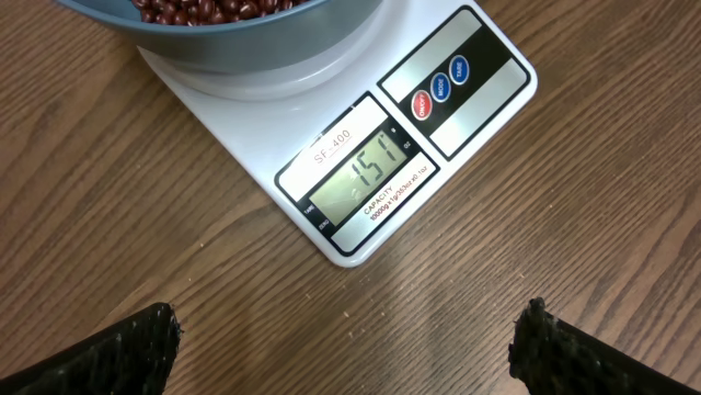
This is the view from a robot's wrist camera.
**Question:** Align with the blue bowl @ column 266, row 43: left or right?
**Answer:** left

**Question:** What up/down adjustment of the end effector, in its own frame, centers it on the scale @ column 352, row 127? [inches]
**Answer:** 1.0 up

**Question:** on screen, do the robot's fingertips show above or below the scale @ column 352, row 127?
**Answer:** below

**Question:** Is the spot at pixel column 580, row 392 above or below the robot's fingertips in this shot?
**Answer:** below

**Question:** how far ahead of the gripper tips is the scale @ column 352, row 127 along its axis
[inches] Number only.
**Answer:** 4.2

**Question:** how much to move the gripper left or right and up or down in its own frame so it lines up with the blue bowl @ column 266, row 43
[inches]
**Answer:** 1.1 to the left, then 2.6 up

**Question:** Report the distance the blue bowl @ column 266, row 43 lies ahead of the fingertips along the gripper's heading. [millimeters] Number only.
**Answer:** 59

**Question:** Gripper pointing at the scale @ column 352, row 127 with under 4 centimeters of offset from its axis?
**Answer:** yes

